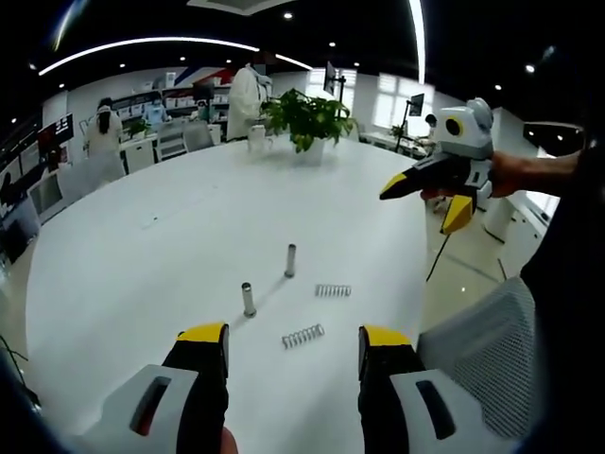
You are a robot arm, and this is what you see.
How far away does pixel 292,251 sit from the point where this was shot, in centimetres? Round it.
28cm.
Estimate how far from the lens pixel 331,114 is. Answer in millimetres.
674mm.
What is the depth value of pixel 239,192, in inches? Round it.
22in.
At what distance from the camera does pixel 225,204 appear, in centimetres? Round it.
48cm.
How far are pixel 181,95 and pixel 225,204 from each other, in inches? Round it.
219in.
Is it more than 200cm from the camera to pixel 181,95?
Yes.
